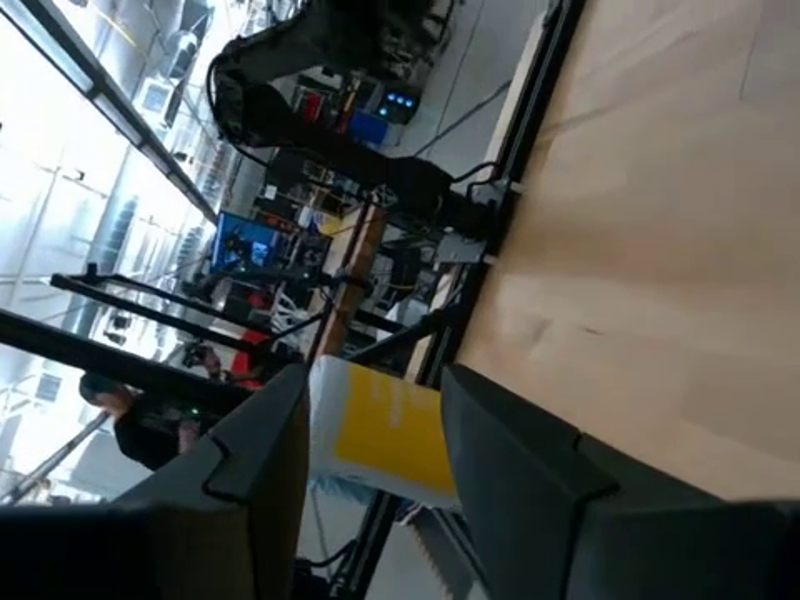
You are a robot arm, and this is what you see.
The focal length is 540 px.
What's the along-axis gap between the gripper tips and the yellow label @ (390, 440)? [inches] Close to 12.1 in.
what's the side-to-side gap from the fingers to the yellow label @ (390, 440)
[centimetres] Should be 4.2 cm to the right.
